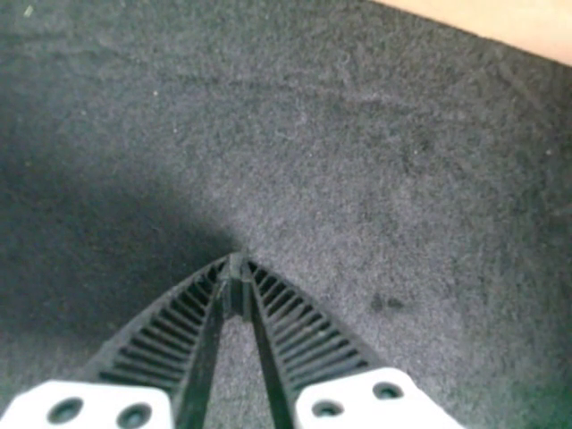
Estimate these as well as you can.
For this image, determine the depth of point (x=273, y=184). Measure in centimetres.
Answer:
Around 12.6 centimetres.
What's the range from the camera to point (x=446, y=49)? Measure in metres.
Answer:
Close to 0.137 metres.
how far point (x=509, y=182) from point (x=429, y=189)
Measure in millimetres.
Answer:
Looks like 30 millimetres.
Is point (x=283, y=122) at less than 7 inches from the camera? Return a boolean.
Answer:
true
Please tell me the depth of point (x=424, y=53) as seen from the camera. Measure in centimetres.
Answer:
Estimated at 13.6 centimetres.
